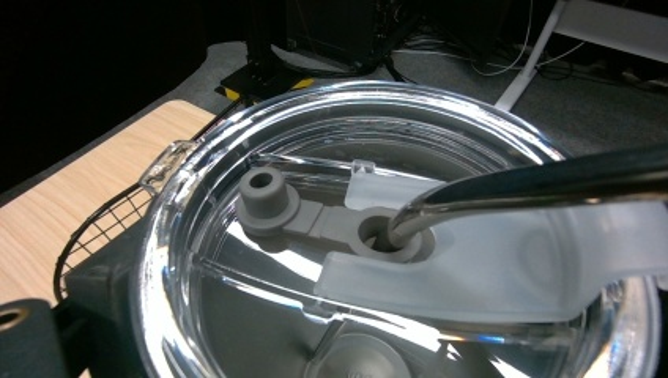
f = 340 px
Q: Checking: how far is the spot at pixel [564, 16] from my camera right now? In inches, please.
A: 55.5
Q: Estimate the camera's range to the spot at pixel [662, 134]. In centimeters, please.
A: 140.1
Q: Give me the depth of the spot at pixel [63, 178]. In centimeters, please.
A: 45.4
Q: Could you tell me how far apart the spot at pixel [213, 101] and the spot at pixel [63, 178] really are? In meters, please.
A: 1.154
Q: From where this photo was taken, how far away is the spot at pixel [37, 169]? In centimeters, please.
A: 101.7
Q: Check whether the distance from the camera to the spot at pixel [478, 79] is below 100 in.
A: yep
